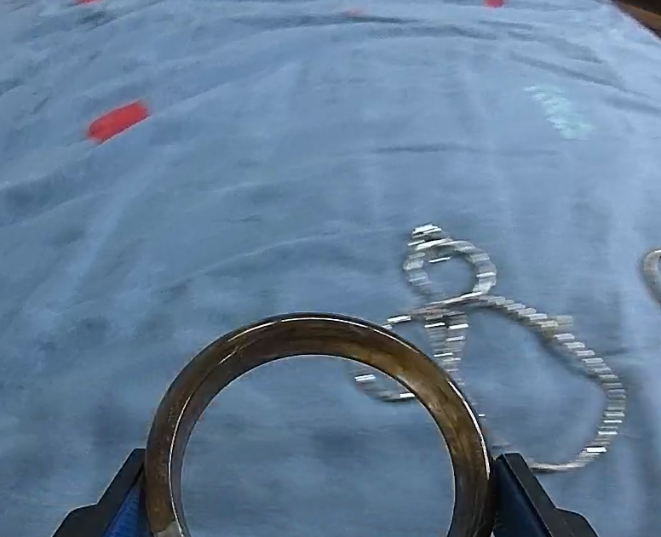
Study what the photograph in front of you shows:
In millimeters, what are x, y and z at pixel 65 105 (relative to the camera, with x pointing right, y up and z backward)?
(-201, 129, -351)

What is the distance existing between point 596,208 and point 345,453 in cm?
23.8

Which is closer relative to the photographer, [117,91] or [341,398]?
[341,398]

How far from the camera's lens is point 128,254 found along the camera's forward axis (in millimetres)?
246

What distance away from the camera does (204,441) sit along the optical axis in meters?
0.186

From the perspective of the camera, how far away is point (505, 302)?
9.55 inches

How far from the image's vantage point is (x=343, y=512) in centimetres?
17.2

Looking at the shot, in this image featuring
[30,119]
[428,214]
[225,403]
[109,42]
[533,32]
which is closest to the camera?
[225,403]

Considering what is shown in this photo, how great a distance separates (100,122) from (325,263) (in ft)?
0.670

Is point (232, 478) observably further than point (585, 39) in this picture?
No

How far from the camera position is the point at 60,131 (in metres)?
0.325

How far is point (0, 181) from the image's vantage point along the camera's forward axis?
0.927 feet

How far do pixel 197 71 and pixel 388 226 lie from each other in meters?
0.225

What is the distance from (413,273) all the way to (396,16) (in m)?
0.397

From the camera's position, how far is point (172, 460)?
97 millimetres

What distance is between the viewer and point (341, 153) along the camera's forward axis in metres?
0.318

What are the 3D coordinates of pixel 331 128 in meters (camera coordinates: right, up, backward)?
(0.001, 0.093, -0.340)

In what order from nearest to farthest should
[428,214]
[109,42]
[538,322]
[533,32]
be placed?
[538,322] → [428,214] → [109,42] → [533,32]

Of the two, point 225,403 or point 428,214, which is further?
point 428,214

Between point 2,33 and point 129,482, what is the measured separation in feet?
2.007

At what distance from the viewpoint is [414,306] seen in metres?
0.238

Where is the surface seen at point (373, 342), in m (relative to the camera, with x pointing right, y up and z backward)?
(0.010, -0.017, -0.118)

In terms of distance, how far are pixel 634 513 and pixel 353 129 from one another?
277 millimetres
